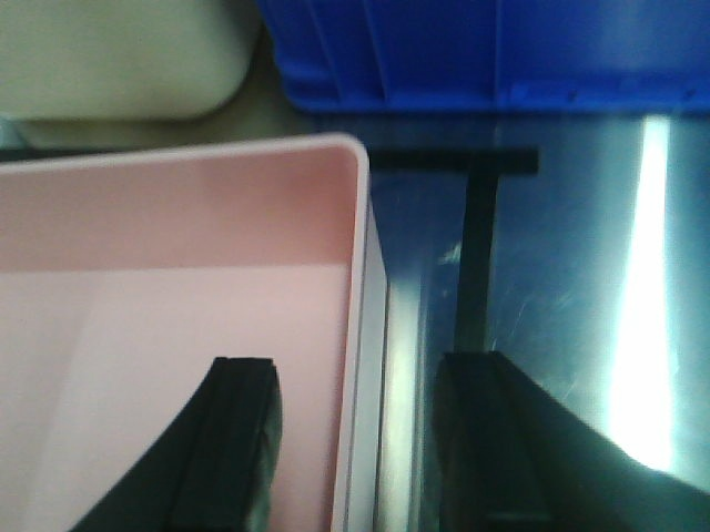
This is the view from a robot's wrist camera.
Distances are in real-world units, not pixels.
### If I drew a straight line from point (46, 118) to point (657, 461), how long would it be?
~17.4 inches

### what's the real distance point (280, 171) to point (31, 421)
~8.2 inches

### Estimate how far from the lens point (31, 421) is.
~12.2 inches

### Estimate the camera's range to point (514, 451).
~3.1 inches

